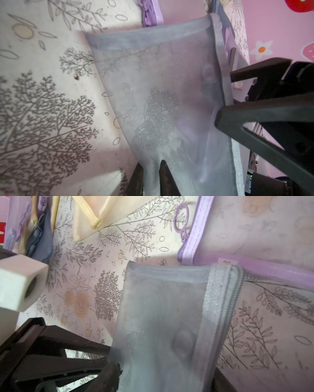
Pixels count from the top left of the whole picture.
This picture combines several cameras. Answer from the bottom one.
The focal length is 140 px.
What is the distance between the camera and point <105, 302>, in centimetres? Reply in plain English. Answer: The z-distance from the camera to point <105, 302> is 19 cm.
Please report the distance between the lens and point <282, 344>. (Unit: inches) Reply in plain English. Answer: Point <282, 344> lies at roughly 4 in from the camera.
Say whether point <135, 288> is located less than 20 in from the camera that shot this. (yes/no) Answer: Yes.
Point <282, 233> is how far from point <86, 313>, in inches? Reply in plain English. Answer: The distance of point <86, 313> from point <282, 233> is about 9 in.
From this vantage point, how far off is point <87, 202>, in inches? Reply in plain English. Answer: The distance between the lens and point <87, 202> is 9 in.
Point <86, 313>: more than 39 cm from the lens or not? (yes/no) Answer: No.
